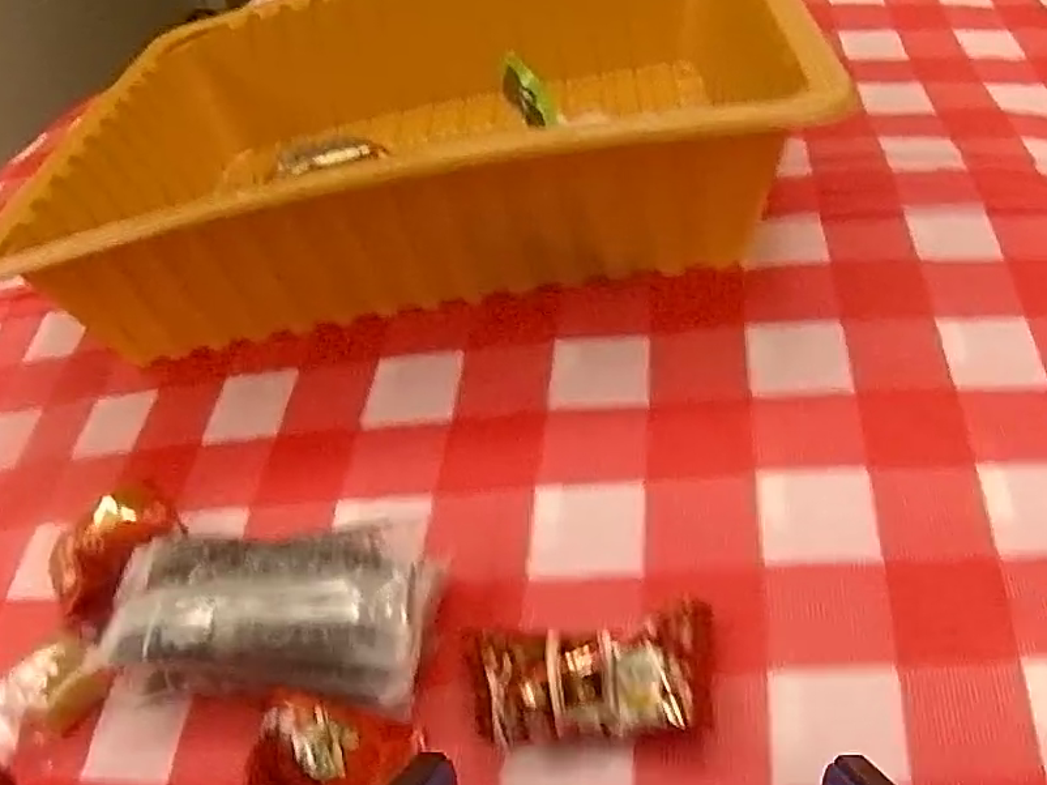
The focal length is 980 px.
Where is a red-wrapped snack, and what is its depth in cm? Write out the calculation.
Pixel: (542, 688)
Edges: (472, 687), (710, 663)
Apparent size = √((710 - 472)² + (687 - 663)²) = 239 px
Real size ≈ 5.0 cm
Distance from the camera = focal length · real size / apparent size = 980 · 5.0 / 239 = 20.5 cm
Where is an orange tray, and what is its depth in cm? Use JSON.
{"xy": [679, 58], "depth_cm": 39.1}
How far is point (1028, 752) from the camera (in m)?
0.185
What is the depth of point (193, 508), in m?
0.262
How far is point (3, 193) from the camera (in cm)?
45.3
